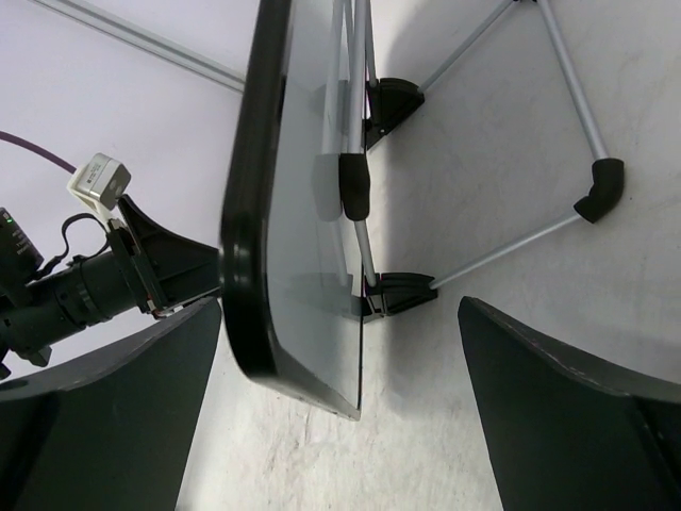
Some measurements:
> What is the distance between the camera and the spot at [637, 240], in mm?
152 mm
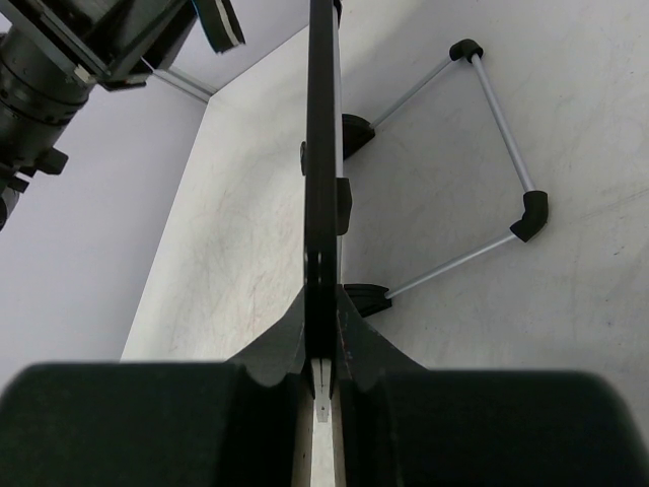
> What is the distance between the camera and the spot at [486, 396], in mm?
32 mm
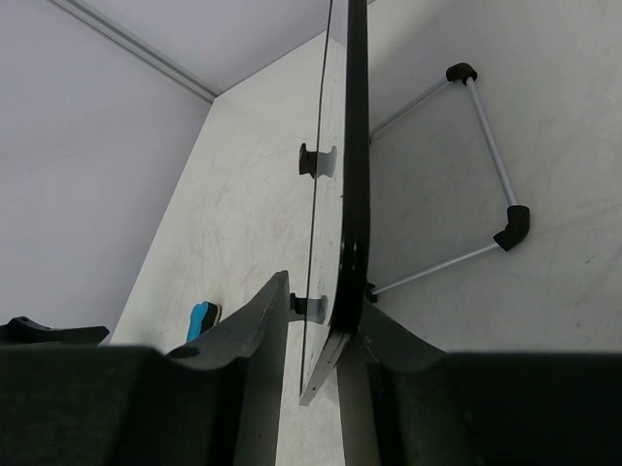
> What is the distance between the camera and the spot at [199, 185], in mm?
670 mm
